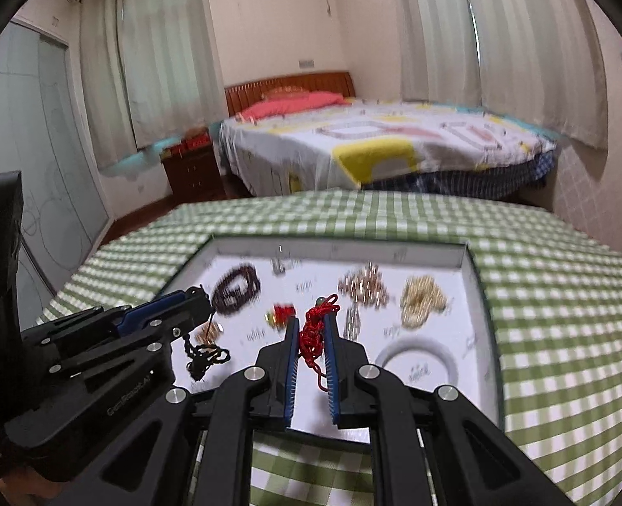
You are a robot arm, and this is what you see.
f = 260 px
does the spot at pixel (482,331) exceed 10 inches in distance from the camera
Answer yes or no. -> No.
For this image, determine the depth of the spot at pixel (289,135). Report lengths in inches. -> 28.0 inches or so.
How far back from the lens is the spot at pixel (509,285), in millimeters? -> I'd say 223 millimeters.
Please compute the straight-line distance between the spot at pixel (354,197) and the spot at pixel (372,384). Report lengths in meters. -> About 0.425 meters, straight-line.
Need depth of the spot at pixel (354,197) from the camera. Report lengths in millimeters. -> I'd say 463 millimeters.
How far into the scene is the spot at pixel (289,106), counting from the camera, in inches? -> I'd say 71.3 inches.
